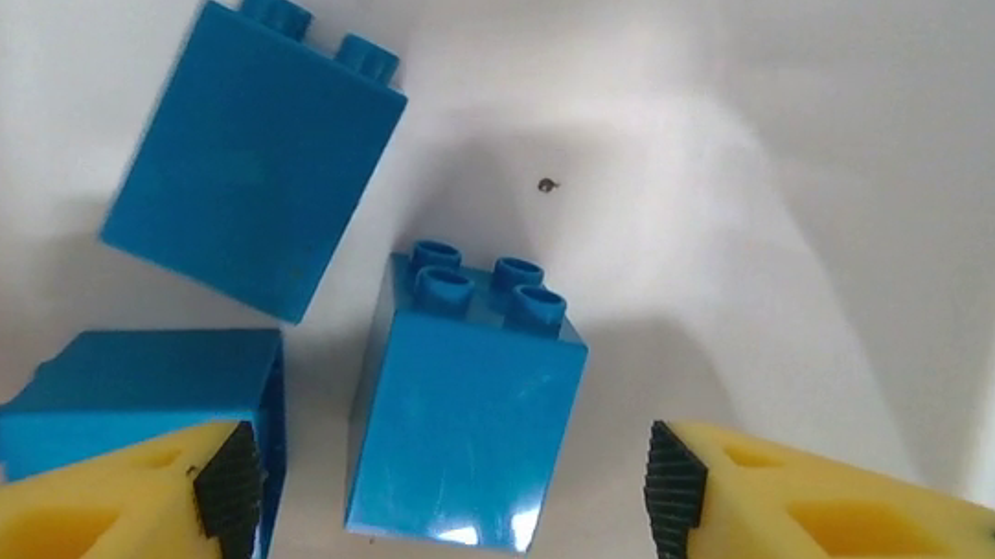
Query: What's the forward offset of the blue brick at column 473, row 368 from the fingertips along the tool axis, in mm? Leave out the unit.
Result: 19
